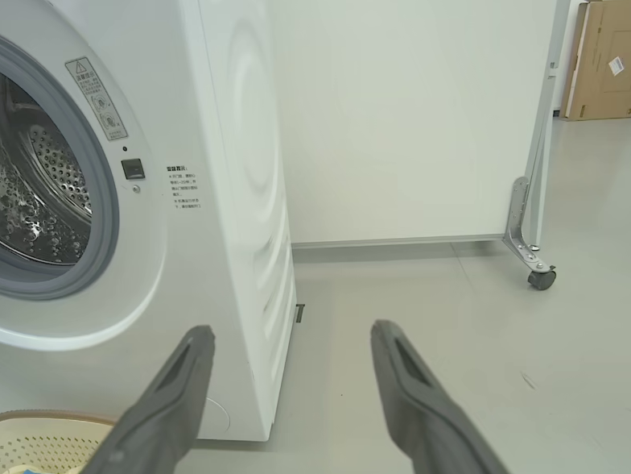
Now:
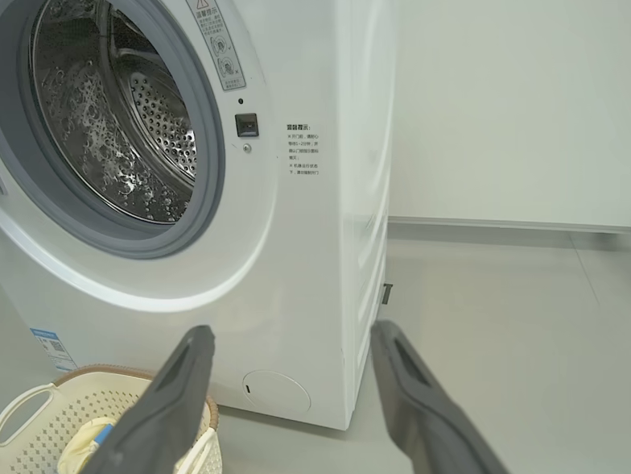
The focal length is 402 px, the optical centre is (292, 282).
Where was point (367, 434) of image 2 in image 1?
[288, 443]
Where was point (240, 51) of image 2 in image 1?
[118, 107]
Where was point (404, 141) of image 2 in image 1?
[300, 174]
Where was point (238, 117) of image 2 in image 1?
[124, 162]
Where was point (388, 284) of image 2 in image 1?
[300, 305]
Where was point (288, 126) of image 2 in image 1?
[168, 168]
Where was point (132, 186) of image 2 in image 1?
[38, 232]
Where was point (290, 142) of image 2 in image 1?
[171, 181]
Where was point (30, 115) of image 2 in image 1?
out of view
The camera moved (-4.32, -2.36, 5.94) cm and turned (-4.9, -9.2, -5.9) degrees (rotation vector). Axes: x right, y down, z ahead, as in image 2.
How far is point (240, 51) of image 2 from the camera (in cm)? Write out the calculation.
In image 1: (118, 107)
Lens distortion: small
Corrected for the turn = (118, 107) rotated by (4.9, 9.2, 5.9) degrees = (205, 61)
Disparity in x = 205 - 240 = -35 px
Pixels from centre = 205 - 292 = -87 px
Depth = (focal length × move right - pixels from centre × move ahead) / disparity = (402 × (-4.32) - (-87) × 5.94) / (-35) = (-1736.64 - (-516.78)) / (-35) = -1219.86 / (-35) = 34.9 cm
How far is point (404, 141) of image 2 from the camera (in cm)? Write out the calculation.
In image 1: (300, 174)
Lens distortion: small
Corrected for the turn = (300, 174) rotated by (4.9, 9.2, 5.9) degrees = (380, 139)
Disparity in x = 380 - 404 = -24 px
Pixels from centre = 380 - 292 = 88 px
Depth = (focal length × move right - pixels from centre × move ahead) / disparity = (402 × (-4.32) - 88 × 5.94) / (-24) = (-1736.64 - 522.72) / (-24) = -2259.36 / (-24) = 94.1 cm
